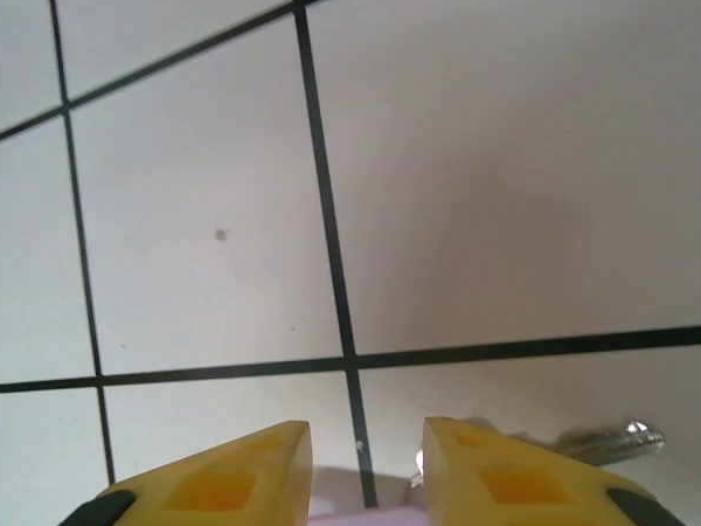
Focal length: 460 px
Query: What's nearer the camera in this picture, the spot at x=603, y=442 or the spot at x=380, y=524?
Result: spot at x=603, y=442
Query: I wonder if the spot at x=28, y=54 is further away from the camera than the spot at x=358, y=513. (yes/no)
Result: yes
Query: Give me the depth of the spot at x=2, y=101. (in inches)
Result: 7.3
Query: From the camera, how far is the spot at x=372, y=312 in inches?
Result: 4.7
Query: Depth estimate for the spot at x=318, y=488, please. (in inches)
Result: 5.0
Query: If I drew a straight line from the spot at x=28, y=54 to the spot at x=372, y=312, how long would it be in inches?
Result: 6.6
